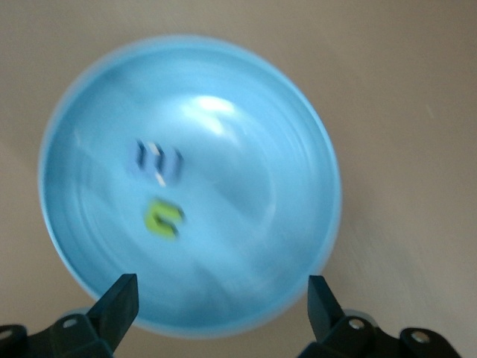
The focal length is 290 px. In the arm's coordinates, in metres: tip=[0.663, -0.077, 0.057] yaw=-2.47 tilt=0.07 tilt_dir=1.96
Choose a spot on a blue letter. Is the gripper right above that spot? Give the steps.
Blue letter: pixel (155, 160)
Spot straight below the gripper: (228, 254)
Gap right in the picture ~ -0.050 m
Gap up in the picture ~ 0.072 m
Picture right, in the arm's axes = (cos(yaw), sin(yaw)) = (cos(-2.47), sin(-2.47)) = (-0.783, -0.622)
Picture up, in the arm's axes = (-sin(yaw), cos(yaw)) = (0.622, -0.783)
Move = gap right * picture right + gap up * picture up = -0.050 * (-0.783, -0.622) + 0.072 * (0.622, -0.783) = (0.084, -0.025) m
New position = tip + move = (0.663, -0.077) + (0.084, -0.025) = (0.747, -0.102) m
Length of the move = sqrt(0.084**2 + (-0.025)**2) = 0.088 m
Lined up (within 0.02 m)? 0.088 >= 0.02, so no
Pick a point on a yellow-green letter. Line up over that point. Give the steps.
Yellow-green letter: pixel (153, 219)
Spot straight below the gripper: (228, 254)
Gap right in the picture ~ -0.053 m
Gap up in the picture ~ 0.030 m
Picture right, in the arm's axes = (cos(yaw), sin(yaw)) = (cos(-2.47), sin(-2.47)) = (-0.783, -0.622)
Picture up, in the arm's axes = (-sin(yaw), cos(yaw)) = (0.622, -0.783)
Move = gap right * picture right + gap up * picture up = -0.053 * (-0.783, -0.622) + 0.030 * (0.622, -0.783) = (0.060, 0.009) m
New position = tip + move = (0.663, -0.077) + (0.060, 0.009) = (0.723, -0.068) m
Length of the move = sqrt(0.060**2 + 0.009**2) = 0.061 m
Already lined up (within 0.02 m)? 0.061 >= 0.02, so no
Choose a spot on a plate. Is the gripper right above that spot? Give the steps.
Plate: pixel (246, 223)
Spot straight below the gripper: (228, 254)
Gap right in the picture ~ 0.014 m
Gap up in the picture ~ 0.024 m
Picture right, in the arm's axes = (cos(yaw), sin(yaw)) = (cos(-2.47), sin(-2.47)) = (-0.783, -0.622)
Picture up, in the arm's axes = (-sin(yaw), cos(yaw)) = (0.622, -0.783)
Move = gap right * picture right + gap up * picture up = 0.014 * (-0.783, -0.622) + 0.024 * (0.622, -0.783) = (0.004, -0.028) m
New position = tip + move = (0.663, -0.077) + (0.004, -0.028) = (0.667, -0.105) m
Length of the move = sqrt(0.004**2 + (-0.028)**2) = 0.028 m
Lined up (within 0.02 m)? 0.028 >= 0.02, so no
